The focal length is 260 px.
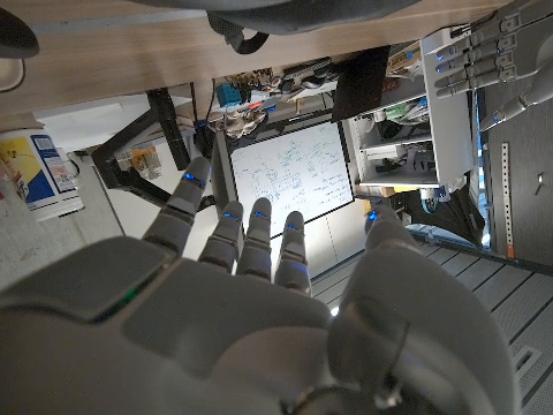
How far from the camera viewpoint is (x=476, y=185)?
1.91 m

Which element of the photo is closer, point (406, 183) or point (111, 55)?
point (111, 55)

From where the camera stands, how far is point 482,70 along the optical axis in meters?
0.38

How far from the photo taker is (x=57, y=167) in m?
0.79

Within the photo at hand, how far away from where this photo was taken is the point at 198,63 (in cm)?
51.5

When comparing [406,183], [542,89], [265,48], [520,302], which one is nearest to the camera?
[542,89]

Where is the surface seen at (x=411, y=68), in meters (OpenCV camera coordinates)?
(1.026, -0.968, 1.827)

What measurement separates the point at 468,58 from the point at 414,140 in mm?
1796

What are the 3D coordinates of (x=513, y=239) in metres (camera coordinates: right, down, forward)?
(1.859, 0.229, 1.742)

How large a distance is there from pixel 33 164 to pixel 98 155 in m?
0.16

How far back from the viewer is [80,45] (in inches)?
14.43

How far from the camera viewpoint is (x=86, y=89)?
50.4 centimetres

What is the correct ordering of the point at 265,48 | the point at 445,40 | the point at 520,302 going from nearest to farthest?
the point at 265,48 → the point at 445,40 → the point at 520,302

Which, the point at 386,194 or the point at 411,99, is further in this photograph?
the point at 386,194

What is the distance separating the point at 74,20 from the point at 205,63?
9.16 inches

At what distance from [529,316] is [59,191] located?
7.847ft

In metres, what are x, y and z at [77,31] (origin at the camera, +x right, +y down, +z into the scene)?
(-0.222, -0.185, 0.339)

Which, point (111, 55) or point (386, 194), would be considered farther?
point (386, 194)

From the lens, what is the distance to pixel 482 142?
1761 mm

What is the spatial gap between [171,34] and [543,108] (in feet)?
6.89

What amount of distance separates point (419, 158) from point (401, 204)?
1.985ft

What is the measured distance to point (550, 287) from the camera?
4.944 feet

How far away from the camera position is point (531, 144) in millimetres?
1481
